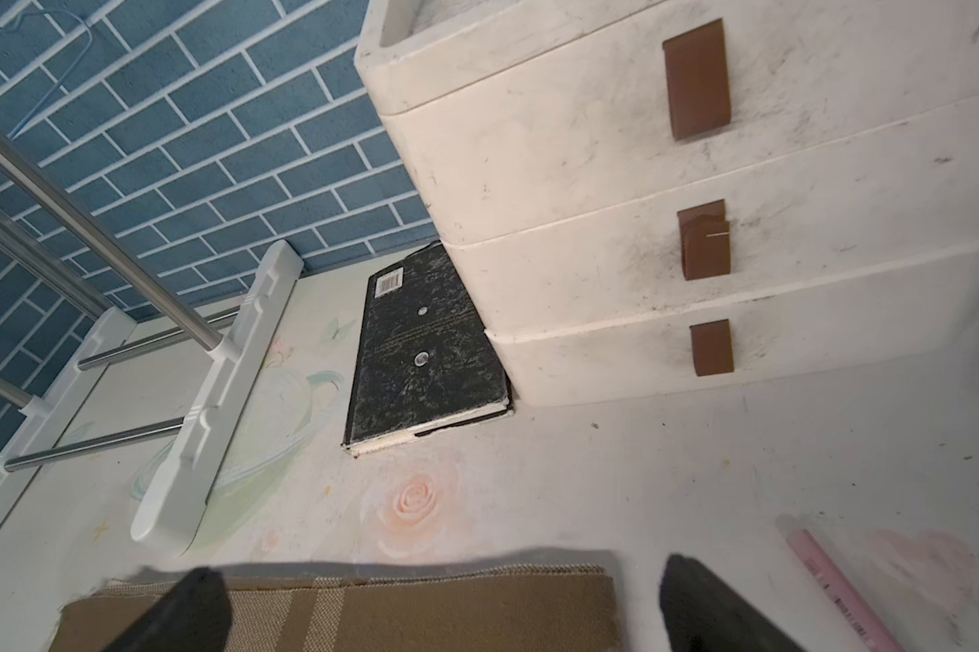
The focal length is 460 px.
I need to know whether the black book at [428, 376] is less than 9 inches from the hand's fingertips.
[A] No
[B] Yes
A
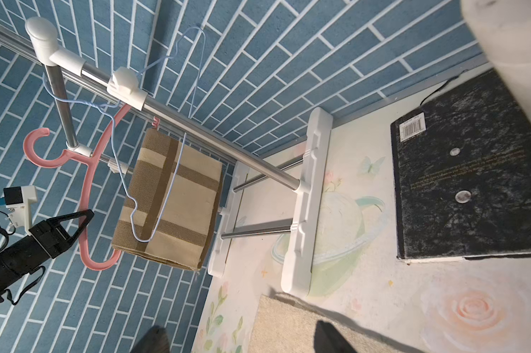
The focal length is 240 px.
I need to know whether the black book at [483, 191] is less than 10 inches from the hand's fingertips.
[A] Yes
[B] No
B
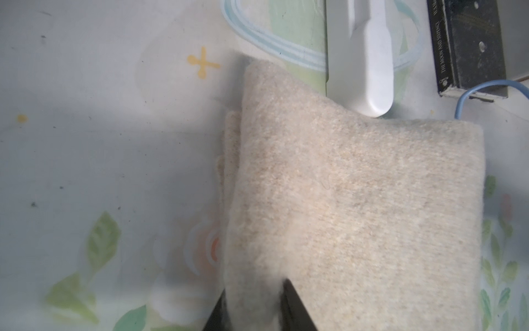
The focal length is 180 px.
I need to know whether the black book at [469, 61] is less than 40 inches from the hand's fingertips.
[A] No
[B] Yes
B
